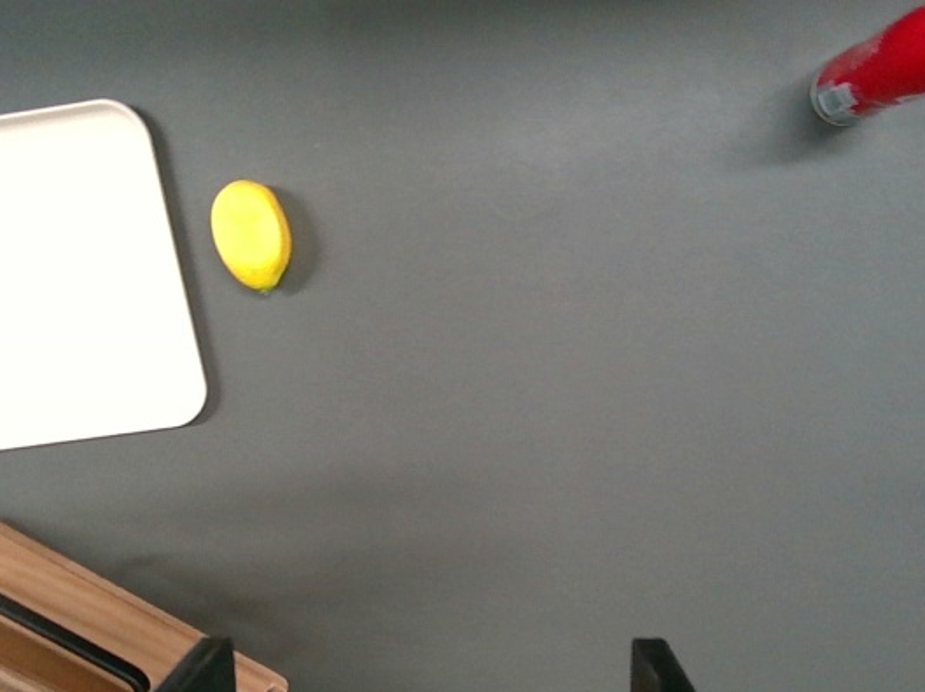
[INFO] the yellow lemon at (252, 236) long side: 8.7 cm
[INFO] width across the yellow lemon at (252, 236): 5.8 cm
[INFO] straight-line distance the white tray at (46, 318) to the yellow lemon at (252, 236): 21.1 cm
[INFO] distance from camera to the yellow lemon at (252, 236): 52.1 cm
